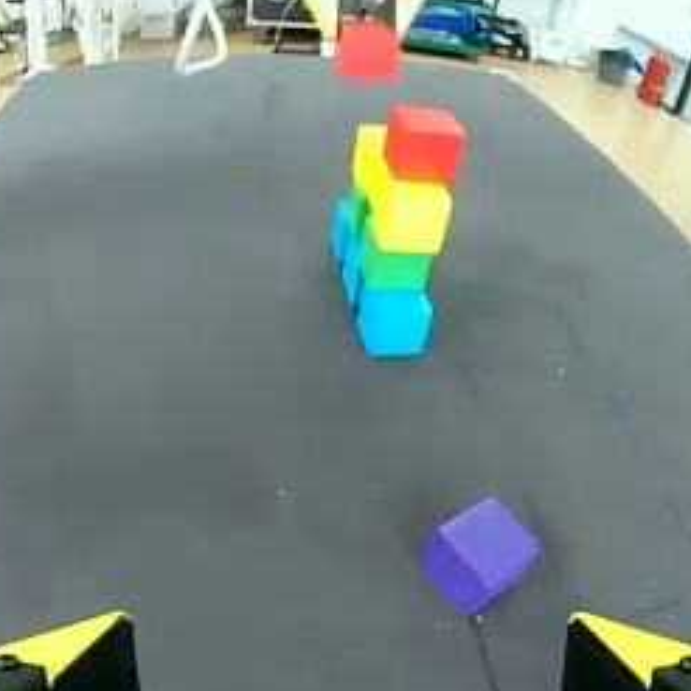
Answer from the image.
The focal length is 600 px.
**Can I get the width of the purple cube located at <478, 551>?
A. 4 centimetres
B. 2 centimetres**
A

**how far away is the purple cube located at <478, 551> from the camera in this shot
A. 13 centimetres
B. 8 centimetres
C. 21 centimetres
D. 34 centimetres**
C

